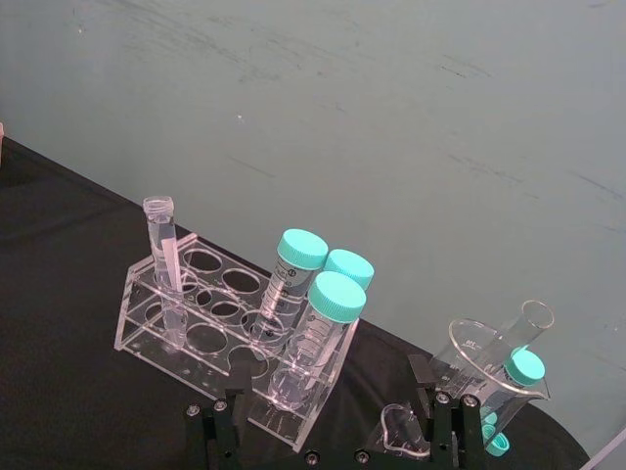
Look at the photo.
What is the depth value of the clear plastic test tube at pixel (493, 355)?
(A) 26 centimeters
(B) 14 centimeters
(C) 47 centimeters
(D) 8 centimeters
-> (A) 26 centimeters
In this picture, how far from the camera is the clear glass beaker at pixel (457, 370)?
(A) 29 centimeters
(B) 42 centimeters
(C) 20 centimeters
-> (A) 29 centimeters
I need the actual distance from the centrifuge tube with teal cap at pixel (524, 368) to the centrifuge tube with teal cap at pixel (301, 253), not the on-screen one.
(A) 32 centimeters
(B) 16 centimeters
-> (B) 16 centimeters
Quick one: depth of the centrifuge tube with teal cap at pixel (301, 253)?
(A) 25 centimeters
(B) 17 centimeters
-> (A) 25 centimeters
